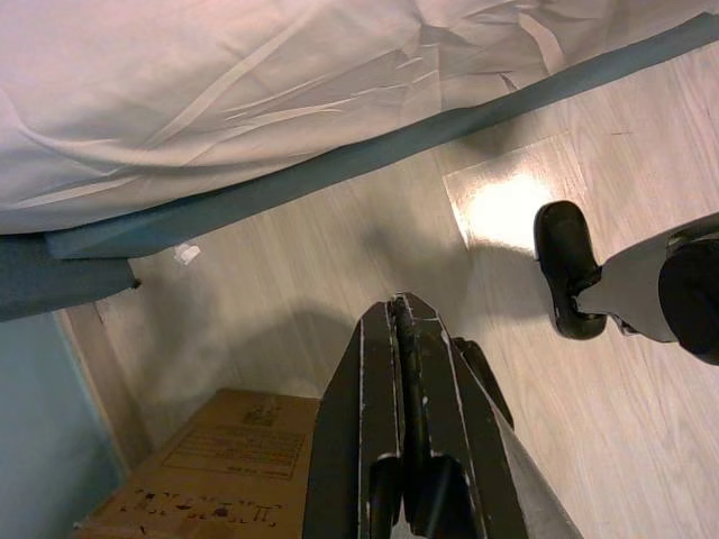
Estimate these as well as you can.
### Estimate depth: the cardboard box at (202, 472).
0.468 m

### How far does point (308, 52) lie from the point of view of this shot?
0.272 m

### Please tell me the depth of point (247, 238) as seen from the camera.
0.675 m

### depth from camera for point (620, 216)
0.641 m

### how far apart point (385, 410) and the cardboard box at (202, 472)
0.472 m

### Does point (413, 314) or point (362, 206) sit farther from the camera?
point (362, 206)

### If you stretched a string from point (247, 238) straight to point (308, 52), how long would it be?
0.434 m

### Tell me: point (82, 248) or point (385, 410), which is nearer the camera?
point (385, 410)

